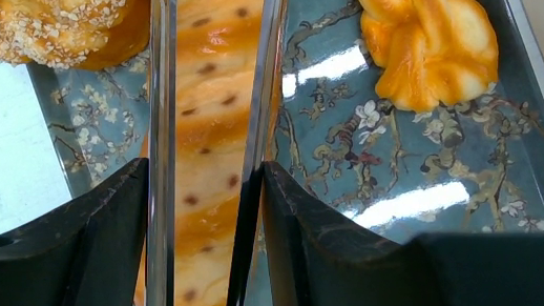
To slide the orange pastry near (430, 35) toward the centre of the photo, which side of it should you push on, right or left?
right

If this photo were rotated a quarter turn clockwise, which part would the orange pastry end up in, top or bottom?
bottom

